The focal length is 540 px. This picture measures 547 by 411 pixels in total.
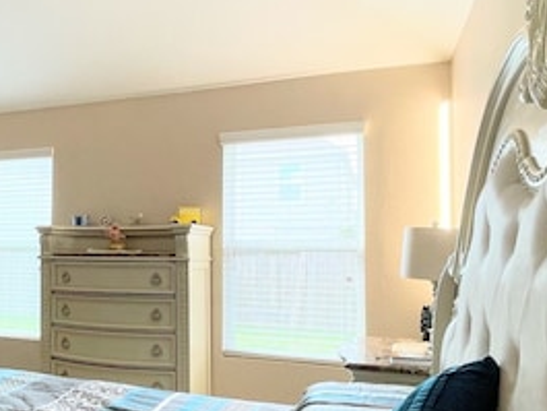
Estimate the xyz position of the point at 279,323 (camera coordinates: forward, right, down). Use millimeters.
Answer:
(3626, 1, 786)

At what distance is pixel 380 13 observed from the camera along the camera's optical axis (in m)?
3.21

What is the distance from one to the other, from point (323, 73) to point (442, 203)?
3.58ft

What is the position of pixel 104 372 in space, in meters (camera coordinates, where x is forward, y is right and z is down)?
(3.34, -1.12, 1.10)

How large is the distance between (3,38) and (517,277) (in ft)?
11.6

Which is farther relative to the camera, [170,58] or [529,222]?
[170,58]

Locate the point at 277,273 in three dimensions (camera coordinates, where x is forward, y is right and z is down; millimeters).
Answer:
(3659, -13, 461)

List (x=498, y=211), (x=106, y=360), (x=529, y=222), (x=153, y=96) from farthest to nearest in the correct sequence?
1. (x=153, y=96)
2. (x=106, y=360)
3. (x=498, y=211)
4. (x=529, y=222)

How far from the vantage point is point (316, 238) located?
11.9ft

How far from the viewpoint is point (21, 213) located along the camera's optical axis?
163 inches

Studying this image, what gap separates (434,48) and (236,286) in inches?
73.7

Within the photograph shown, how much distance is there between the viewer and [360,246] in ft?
11.6

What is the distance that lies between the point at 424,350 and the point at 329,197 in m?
1.18

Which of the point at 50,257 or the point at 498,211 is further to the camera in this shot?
the point at 50,257

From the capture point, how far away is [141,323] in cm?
331

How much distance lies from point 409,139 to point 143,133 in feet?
5.93

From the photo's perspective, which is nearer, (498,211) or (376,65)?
(498,211)

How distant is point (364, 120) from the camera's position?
141 inches

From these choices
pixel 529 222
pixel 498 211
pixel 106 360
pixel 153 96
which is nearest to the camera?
pixel 529 222

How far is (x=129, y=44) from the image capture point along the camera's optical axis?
11.5 feet

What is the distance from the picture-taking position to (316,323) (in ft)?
11.7

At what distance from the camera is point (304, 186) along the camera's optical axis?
3.66 m

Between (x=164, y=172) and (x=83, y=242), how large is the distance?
0.78m
